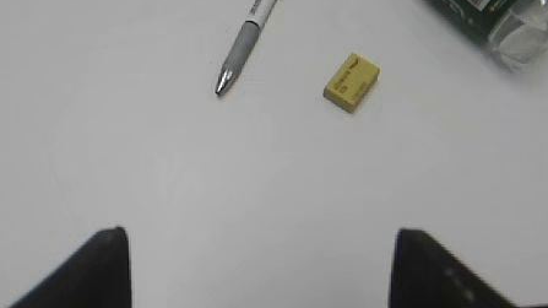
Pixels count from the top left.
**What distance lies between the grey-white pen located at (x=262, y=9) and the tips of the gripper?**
293 millimetres

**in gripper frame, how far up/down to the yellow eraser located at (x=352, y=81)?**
44 millimetres down

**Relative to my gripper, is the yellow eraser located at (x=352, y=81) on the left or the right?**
right

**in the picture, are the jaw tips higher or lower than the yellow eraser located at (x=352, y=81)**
lower

